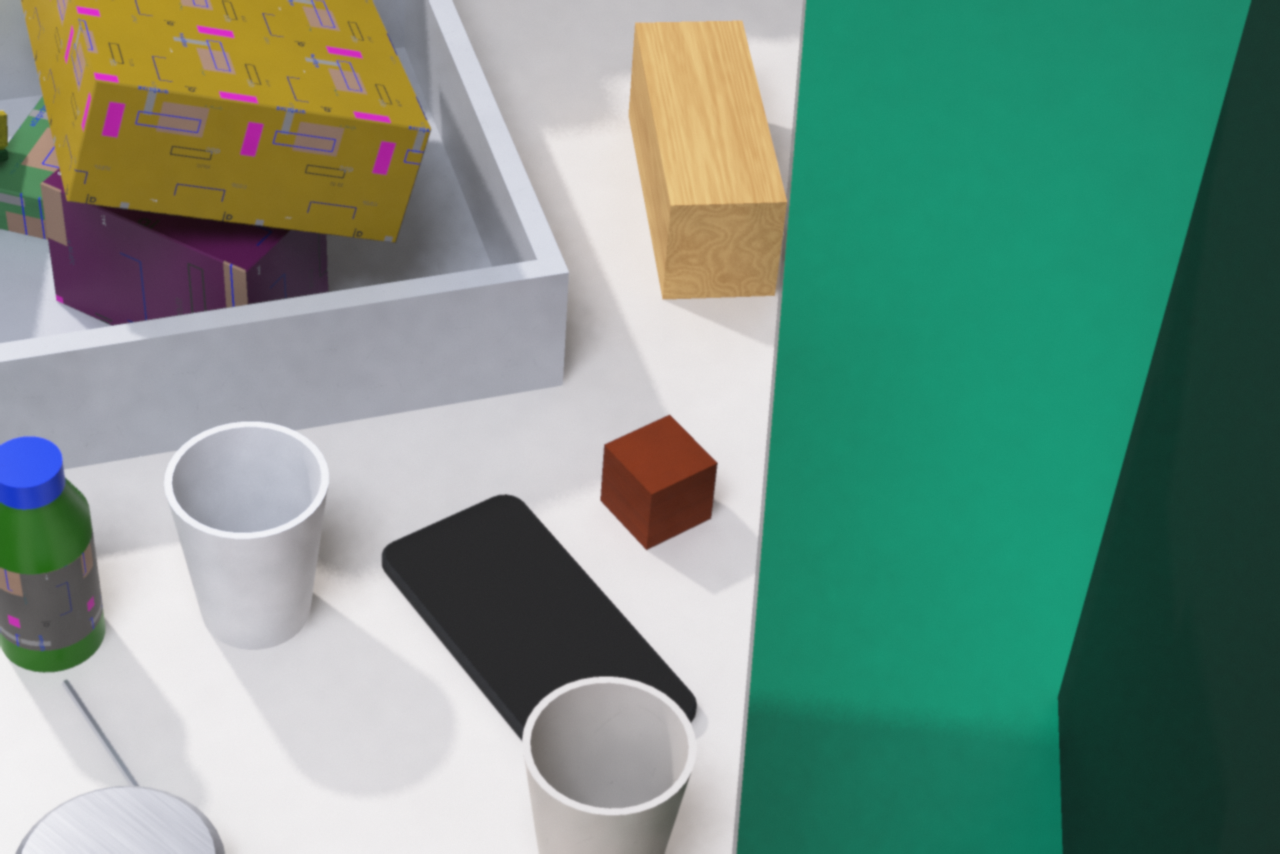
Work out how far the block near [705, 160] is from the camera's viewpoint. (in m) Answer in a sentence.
In this image, the depth of the block near [705, 160] is roughly 1.29 m.

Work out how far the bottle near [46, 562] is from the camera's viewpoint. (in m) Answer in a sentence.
In this image, the depth of the bottle near [46, 562] is roughly 1.06 m.

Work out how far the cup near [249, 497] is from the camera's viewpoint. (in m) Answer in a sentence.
In this image, the depth of the cup near [249, 497] is roughly 1.13 m.

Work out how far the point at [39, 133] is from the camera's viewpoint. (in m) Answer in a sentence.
In this image, the depth of the point at [39, 133] is roughly 1.33 m.

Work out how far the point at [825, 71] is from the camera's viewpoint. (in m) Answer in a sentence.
In this image, the depth of the point at [825, 71] is roughly 2.62 m.

